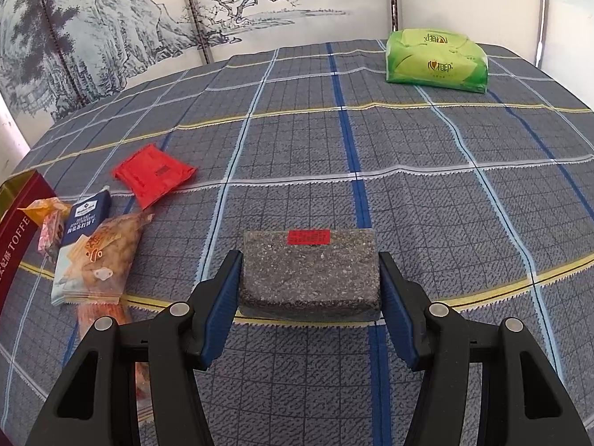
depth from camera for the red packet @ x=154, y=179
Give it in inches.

In camera coordinates, the red packet @ x=154, y=179 has a depth of 8.6 in.

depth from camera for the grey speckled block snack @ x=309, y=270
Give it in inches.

In camera coordinates, the grey speckled block snack @ x=309, y=270 has a depth of 4.1 in.

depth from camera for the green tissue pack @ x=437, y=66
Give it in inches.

In camera coordinates, the green tissue pack @ x=437, y=66 has a depth of 11.0 in.

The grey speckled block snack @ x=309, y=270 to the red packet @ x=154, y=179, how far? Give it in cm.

The distance from the grey speckled block snack @ x=309, y=270 to the red packet @ x=154, y=179 is 18.4 cm.

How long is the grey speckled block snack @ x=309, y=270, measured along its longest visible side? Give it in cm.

In the real world, the longest dimension of the grey speckled block snack @ x=309, y=270 is about 5.5 cm.

